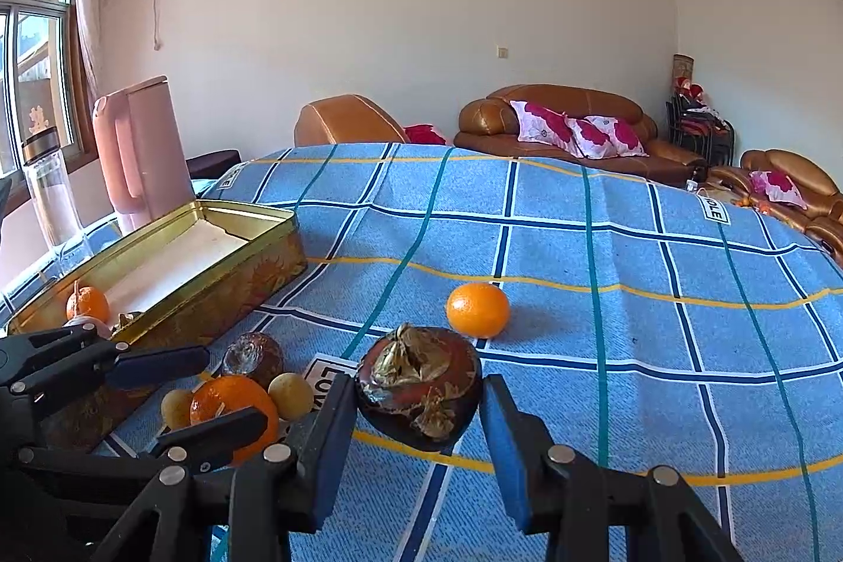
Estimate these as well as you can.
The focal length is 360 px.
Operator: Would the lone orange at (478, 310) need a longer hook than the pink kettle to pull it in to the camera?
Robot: no
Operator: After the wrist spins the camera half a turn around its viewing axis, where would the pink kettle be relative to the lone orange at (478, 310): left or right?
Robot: right
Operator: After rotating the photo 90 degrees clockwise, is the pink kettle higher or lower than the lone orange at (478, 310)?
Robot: higher
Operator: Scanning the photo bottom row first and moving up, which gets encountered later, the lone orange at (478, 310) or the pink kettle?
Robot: the pink kettle
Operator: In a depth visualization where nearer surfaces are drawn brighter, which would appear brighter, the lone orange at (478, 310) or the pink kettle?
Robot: the lone orange
